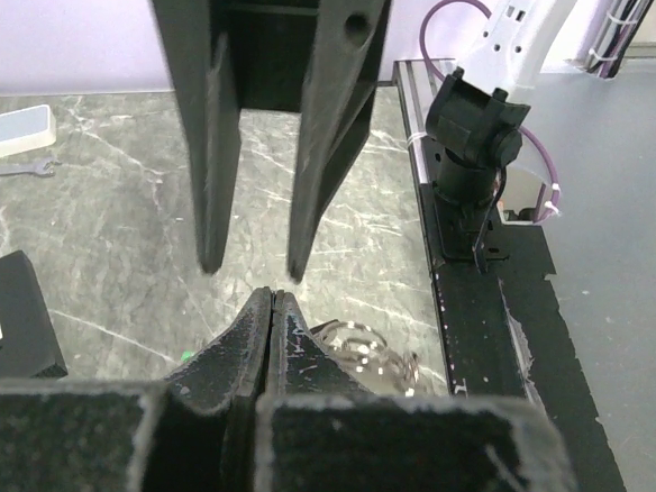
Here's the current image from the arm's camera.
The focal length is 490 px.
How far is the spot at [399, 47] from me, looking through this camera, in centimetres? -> 74.8 cm
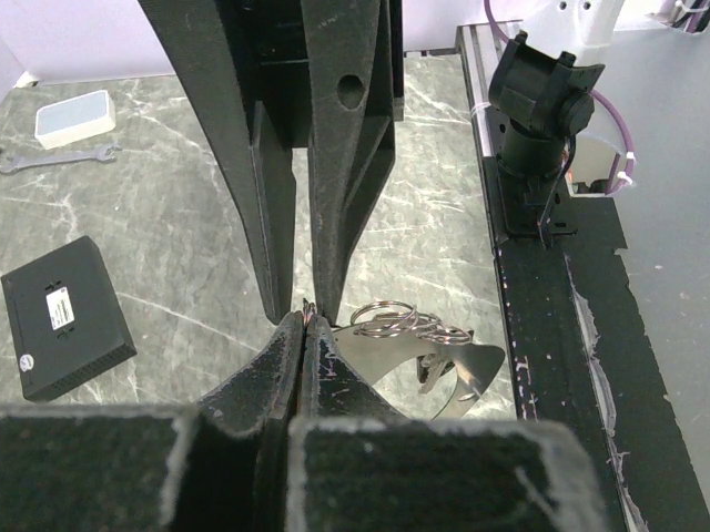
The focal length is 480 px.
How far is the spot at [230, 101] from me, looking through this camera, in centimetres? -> 13.9 cm
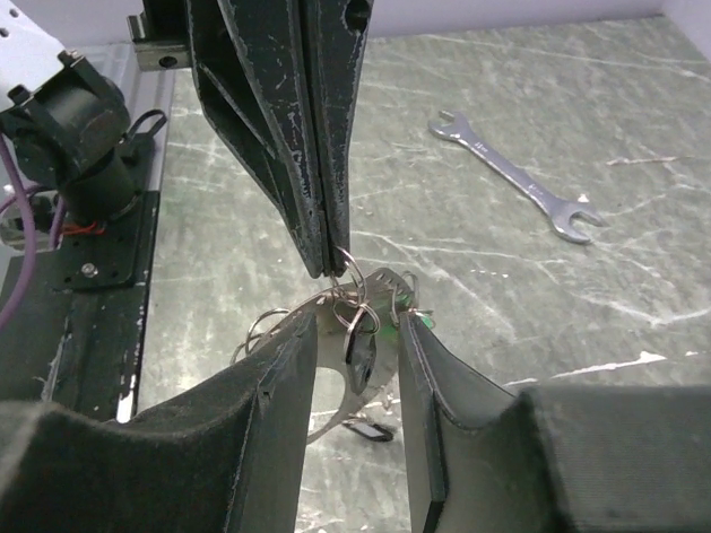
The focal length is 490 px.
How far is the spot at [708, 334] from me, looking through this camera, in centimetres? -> 41.0 cm
